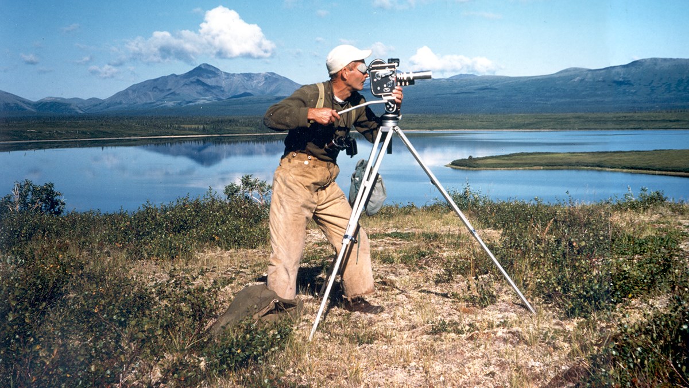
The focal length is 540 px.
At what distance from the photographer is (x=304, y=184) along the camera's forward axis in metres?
3.89

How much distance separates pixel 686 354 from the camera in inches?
101

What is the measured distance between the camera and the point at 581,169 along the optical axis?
2144 inches

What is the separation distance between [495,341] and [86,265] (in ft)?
13.8

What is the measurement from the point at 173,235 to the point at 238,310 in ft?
12.2

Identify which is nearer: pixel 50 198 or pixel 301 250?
pixel 301 250

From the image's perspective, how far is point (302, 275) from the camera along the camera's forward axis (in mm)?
5438

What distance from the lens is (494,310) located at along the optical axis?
4.14 meters

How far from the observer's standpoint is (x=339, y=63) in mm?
3830

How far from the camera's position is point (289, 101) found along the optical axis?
3713 millimetres

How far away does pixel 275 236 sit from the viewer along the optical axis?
12.5 feet

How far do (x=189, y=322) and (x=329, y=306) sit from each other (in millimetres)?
1246

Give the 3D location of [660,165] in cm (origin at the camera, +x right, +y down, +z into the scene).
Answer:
(2965, -270, 5053)

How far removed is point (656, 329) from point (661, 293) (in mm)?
1498

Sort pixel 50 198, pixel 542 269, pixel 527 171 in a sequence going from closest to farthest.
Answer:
1. pixel 542 269
2. pixel 50 198
3. pixel 527 171

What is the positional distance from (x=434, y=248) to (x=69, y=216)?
706 centimetres

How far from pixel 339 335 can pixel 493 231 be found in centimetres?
456

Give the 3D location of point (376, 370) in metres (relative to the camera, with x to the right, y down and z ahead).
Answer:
(0.19, 1.04, 3.18)

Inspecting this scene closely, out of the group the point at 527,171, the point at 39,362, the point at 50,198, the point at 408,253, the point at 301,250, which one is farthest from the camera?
the point at 527,171

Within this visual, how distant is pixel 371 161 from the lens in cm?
384

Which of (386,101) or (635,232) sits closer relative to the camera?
(386,101)

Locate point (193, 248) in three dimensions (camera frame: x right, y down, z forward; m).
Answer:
(-1.86, 0.67, 6.64)

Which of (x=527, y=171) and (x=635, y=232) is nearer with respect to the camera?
(x=635, y=232)
